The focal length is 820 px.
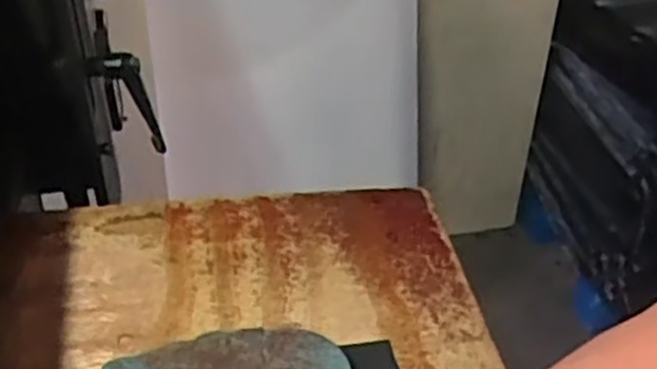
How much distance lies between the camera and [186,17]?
1.574m

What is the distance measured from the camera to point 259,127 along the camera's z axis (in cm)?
169.0

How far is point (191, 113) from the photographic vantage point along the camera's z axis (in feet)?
5.371

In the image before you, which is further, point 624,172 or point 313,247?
point 624,172

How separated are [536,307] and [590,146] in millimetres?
499

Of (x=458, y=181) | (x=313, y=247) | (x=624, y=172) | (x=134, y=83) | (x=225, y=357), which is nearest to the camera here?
(x=225, y=357)

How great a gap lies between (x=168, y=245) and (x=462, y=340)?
0.802 feet

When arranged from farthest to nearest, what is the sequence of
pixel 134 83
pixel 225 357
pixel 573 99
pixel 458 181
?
pixel 458 181
pixel 573 99
pixel 134 83
pixel 225 357

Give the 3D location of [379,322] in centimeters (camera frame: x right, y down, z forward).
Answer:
(3.7, 10.1, 59.6)

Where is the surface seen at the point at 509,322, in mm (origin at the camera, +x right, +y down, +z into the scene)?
(446, 338, 1981)

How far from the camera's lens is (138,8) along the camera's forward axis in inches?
60.85

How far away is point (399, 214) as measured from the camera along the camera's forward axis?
69.5cm

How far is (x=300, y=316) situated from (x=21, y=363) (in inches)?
7.58

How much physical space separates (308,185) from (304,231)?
1.137 meters

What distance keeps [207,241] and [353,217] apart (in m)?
0.124

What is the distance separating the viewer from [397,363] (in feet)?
1.850

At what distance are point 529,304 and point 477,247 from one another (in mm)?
201

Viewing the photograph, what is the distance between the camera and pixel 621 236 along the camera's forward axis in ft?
5.255

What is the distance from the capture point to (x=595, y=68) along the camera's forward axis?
1.629 meters

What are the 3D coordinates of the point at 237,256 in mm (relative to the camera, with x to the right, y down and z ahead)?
(-72, 57, 648)

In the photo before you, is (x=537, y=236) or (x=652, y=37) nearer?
(x=652, y=37)

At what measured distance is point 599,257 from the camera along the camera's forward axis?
5.495ft

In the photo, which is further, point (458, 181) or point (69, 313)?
point (458, 181)
